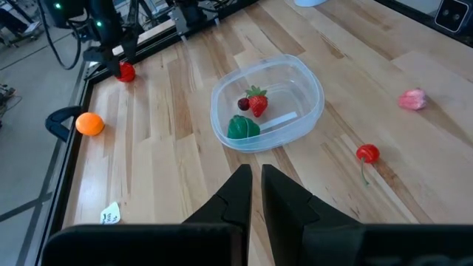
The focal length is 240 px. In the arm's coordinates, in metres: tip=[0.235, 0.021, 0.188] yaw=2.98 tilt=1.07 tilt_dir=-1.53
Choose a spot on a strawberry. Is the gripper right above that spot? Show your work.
Strawberry: pixel (257, 101)
Going straight down, the gripper lands at: (313, 265)
Offset right in the picture ≈ -0.038 m
Offset up in the picture ≈ 0.235 m
Picture right, in the arm's axes = (cos(yaw), sin(yaw)) = (cos(2.98), sin(2.98)) = (-0.987, 0.161)
Picture up, in the arm's axes = (-sin(yaw), cos(yaw)) = (-0.161, -0.987)
Move = offset right · picture right + offset up · picture up = -0.038 · (-0.987, 0.161) + 0.235 · (-0.161, -0.987) = (0.000, -0.238) m
Goal = tip + move = (0.235, 0.021) + (0.000, -0.238) = (0.235, -0.217) m
Length of the move = √(0.000² + (-0.238)²) = 0.238 m
Lined up (within 0.02 m)? 0.238 ≥ 0.02, so no
